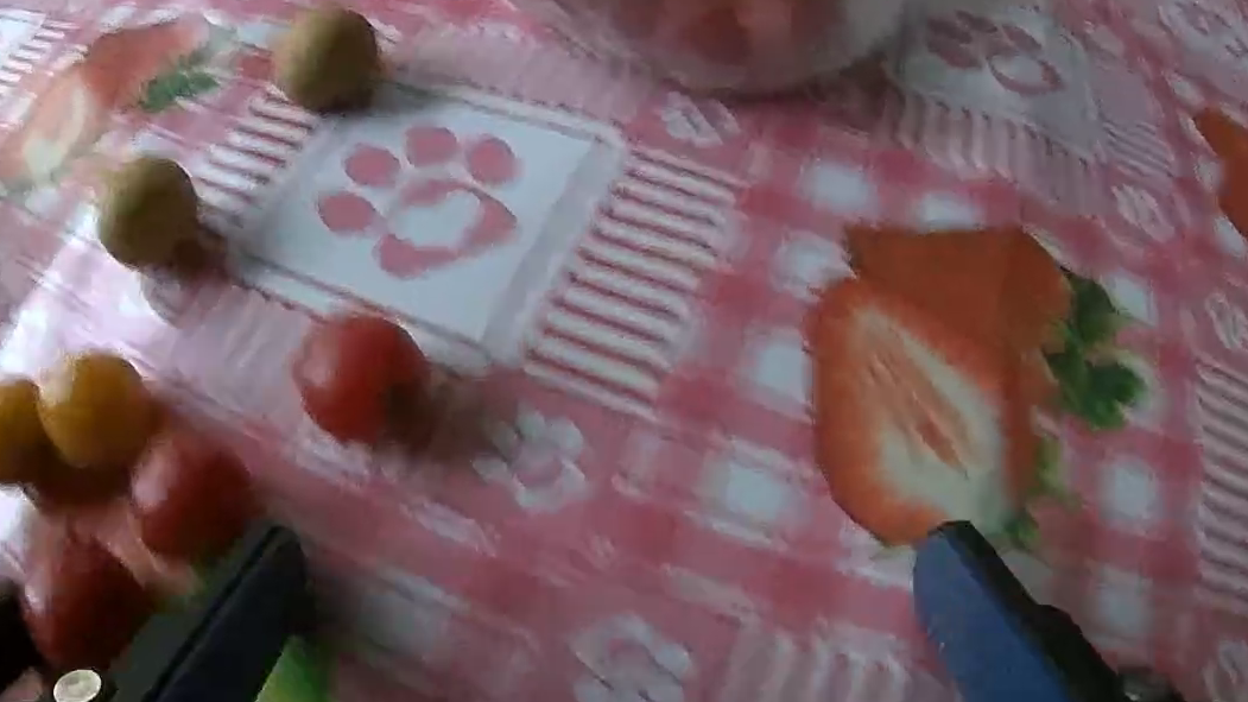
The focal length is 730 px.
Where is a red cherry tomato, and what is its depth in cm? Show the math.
Location: (362, 372)
Endpoints: (340, 438), (378, 316)
Size in the image = sqrt((378 - 340)**2 + (438 - 316)**2) = 128 px
Physical size ~ 2.2 cm
Distance = focal length * physical size / size in the image = 730 * 2.2 / 128 = 12.5 cm
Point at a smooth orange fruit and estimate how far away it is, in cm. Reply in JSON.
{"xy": [99, 415], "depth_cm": 11.0}
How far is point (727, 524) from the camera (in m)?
0.119
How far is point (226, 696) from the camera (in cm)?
7.8
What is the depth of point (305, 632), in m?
0.108
